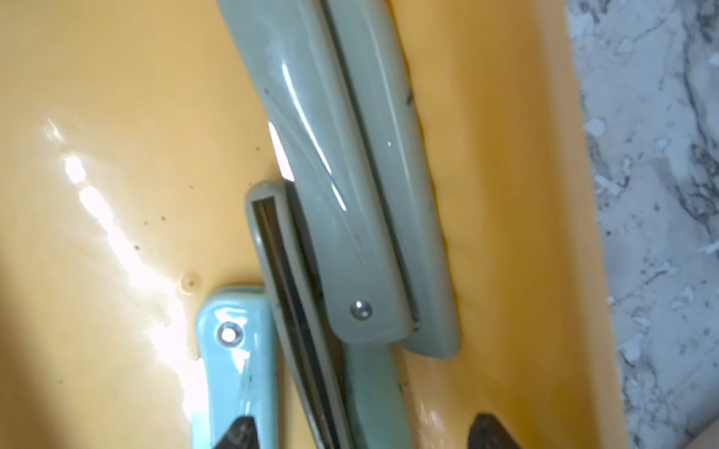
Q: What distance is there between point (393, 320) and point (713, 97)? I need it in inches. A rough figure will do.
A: 5
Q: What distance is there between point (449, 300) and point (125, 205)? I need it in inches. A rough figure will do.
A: 4
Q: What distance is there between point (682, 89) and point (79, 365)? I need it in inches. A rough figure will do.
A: 8
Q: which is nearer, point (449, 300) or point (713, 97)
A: point (449, 300)
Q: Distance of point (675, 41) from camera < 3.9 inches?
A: Nope.
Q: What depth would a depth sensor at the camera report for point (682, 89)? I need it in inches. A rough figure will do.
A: 5
